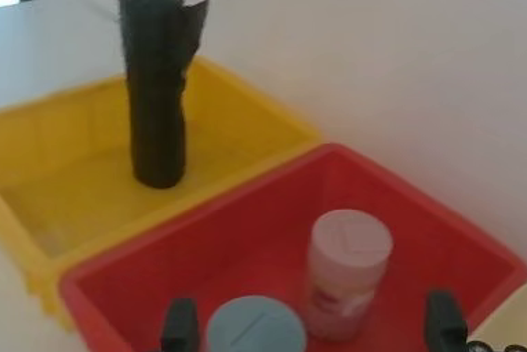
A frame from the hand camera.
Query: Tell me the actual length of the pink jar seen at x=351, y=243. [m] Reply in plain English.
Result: I'd guess 0.089 m.
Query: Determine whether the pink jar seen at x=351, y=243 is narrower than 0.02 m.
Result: no
